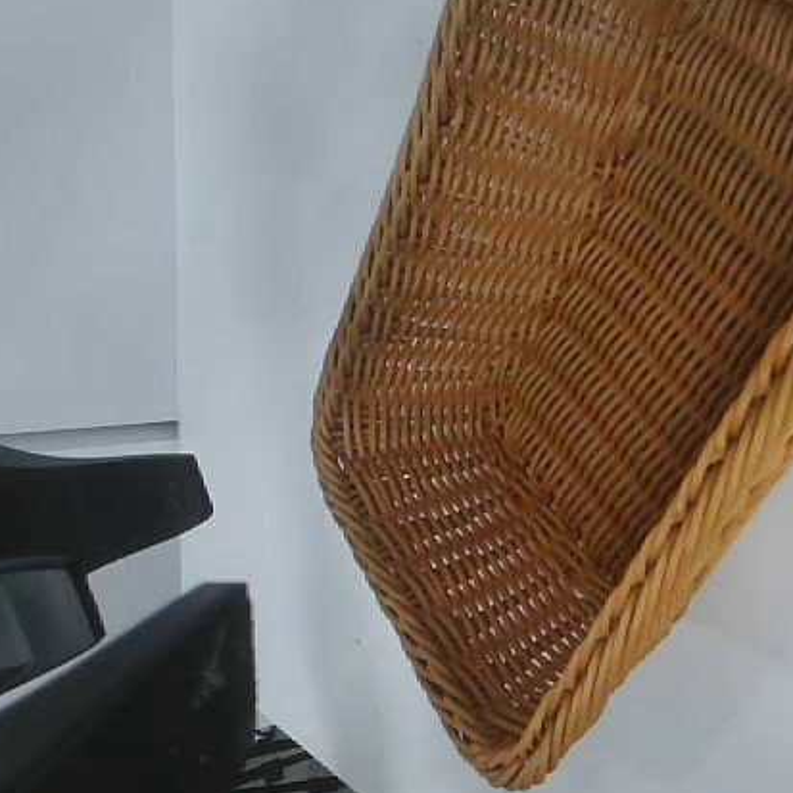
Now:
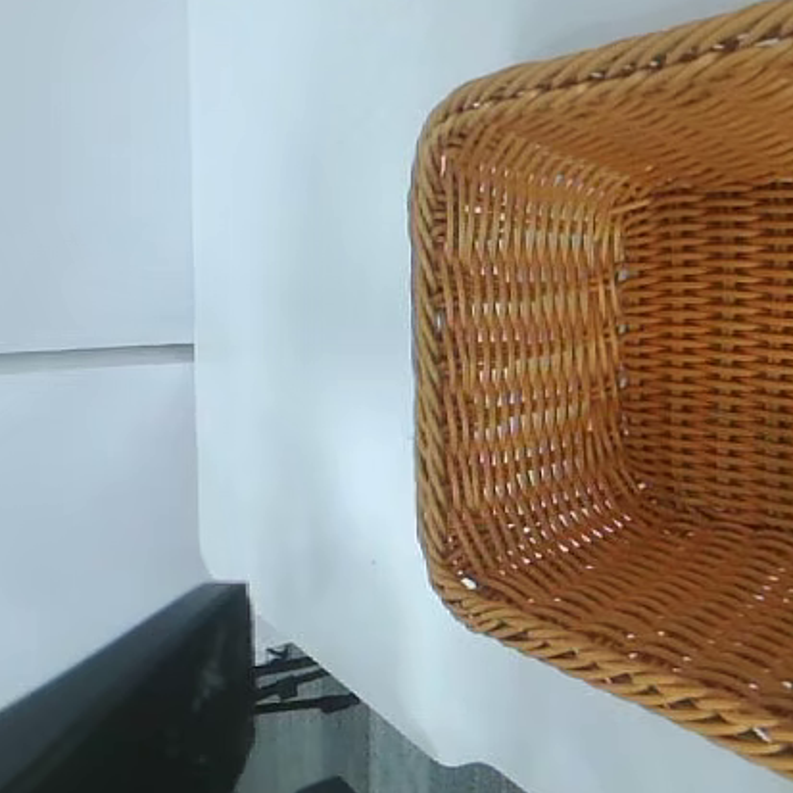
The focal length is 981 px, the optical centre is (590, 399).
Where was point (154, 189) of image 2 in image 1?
[142, 270]
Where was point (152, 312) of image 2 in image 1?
[139, 391]
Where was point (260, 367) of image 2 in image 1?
[245, 445]
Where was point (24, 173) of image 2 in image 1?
[12, 258]
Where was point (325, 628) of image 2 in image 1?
[310, 710]
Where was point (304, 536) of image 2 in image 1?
[289, 615]
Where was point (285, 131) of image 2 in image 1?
[270, 213]
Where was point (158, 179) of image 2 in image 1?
[146, 261]
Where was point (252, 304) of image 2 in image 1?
[238, 382]
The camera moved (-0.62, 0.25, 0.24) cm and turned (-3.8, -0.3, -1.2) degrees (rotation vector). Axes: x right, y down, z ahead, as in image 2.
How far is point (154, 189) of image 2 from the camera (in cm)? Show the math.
Same point in image 1: (142, 270)
Lens distortion: small
With the camera's turn undone = (142, 270) rotated by (3.8, 0.3, 1.2) degrees = (147, 194)
Parallax in x = 147 - 154 = -7 px, too small to triangulate
Depth by eye ≈ 68.6 cm
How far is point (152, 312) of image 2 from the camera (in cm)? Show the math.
Same point in image 1: (139, 391)
Lens distortion: small
With the camera's turn undone = (139, 391) rotated by (3.8, 0.3, 1.2) degrees = (145, 316)
Parallax in x = 145 - 152 = -7 px, too small to triangulate
Depth by eye ≈ 70.9 cm
